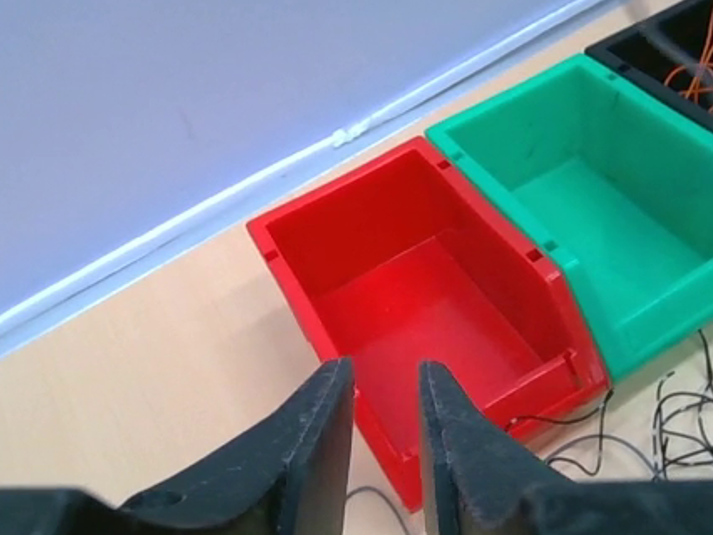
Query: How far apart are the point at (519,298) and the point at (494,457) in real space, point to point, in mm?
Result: approx. 272 millimetres
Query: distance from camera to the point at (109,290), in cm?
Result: approx. 51.1 centimetres
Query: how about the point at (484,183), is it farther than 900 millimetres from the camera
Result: no
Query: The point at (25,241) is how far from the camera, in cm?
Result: approx. 48.5 centimetres
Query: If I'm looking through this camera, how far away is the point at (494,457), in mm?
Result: approx. 86 millimetres
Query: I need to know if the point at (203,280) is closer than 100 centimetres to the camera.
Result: yes
